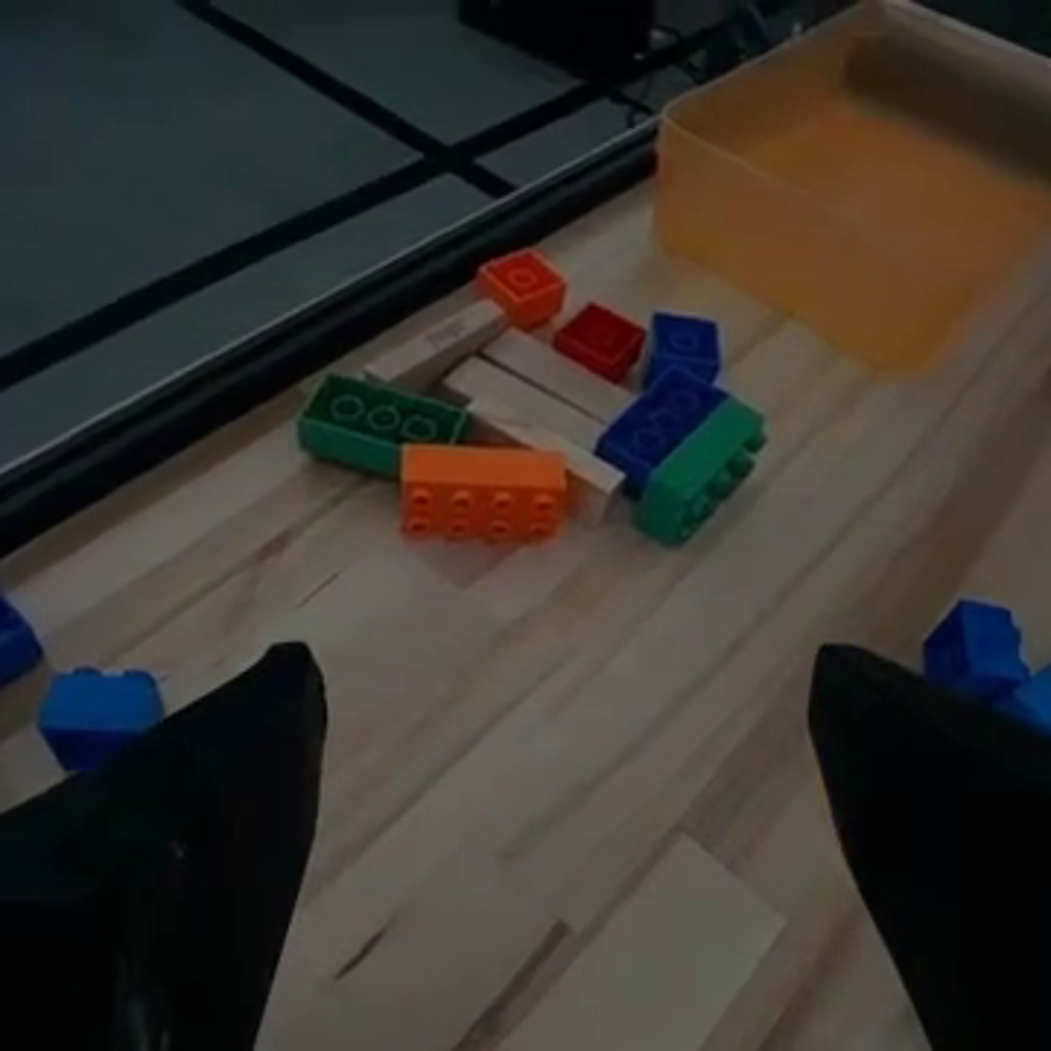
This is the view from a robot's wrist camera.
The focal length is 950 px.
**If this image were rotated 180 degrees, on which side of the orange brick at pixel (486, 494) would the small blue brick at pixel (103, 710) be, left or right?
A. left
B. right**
B. right

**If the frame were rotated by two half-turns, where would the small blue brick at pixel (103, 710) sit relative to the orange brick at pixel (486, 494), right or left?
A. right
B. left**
B. left

